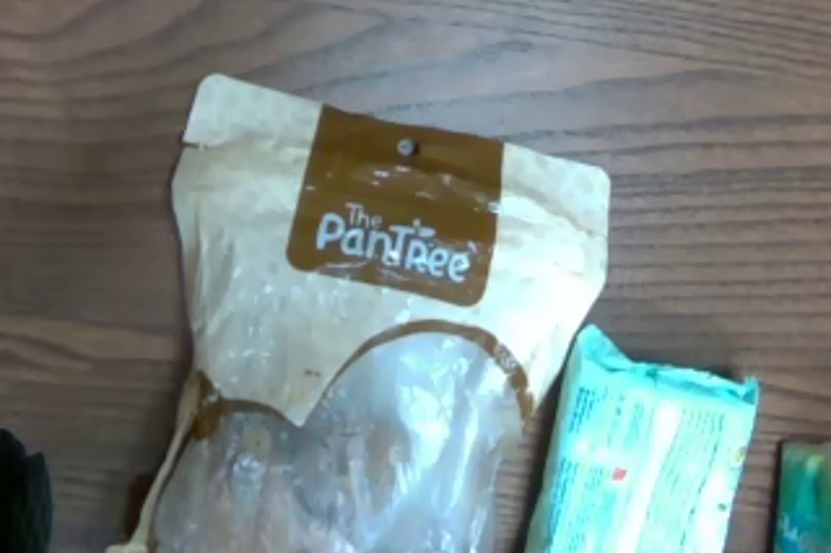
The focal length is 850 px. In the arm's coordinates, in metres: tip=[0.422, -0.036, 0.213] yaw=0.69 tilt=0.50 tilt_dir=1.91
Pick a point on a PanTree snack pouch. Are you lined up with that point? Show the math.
PanTree snack pouch: at (398, 245)
Spot straight below the gripper: (331, 291)
Gap right in the image ≈ 0.023 m
Gap up in the image ≈ 0.015 m
Image right, in the arm's axes = (cos(yaw), sin(yaw)) = (cos(0.69), sin(0.69)) = (0.771, 0.637)
Image up, in the arm's axes = (-sin(yaw), cos(yaw)) = (-0.637, 0.771)
Move = gap right * image right + gap up * image up = 0.023 * (0.771, 0.637) + 0.015 * (-0.637, 0.771) = (0.008, 0.026) m
Target = tip + move = (0.422, -0.036) + (0.008, 0.026) = (0.430, -0.010) m
Length of the move = sqrt(0.008^2 + 0.026^2) = 0.027 m
Lined up (within 0.02 m)? 0.027 >= 0.02, so no
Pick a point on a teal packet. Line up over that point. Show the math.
Teal packet: at (653, 437)
Spot straight below the gripper: (331, 291)
Gap right in the image ≈ 0.117 m
Gap up in the image ≈ -0.055 m
Image right, in the arm's axes = (cos(yaw), sin(yaw)) = (cos(0.69), sin(0.69)) = (0.771, 0.637)
Image up, in the arm's axes = (-sin(yaw), cos(yaw)) = (-0.637, 0.771)
Move = gap right * image right + gap up * image up = 0.117 * (0.771, 0.637) + (-0.055) * (-0.637, 0.771) = (0.125, 0.032) m
Target = tip + move = (0.422, -0.036) + (0.125, 0.032) = (0.547, -0.004) m
Length of the move = sqrt(0.125^2 + 0.032^2) = 0.129 m
Already lined up (within 0.02 m)? 0.129 >= 0.02, so no
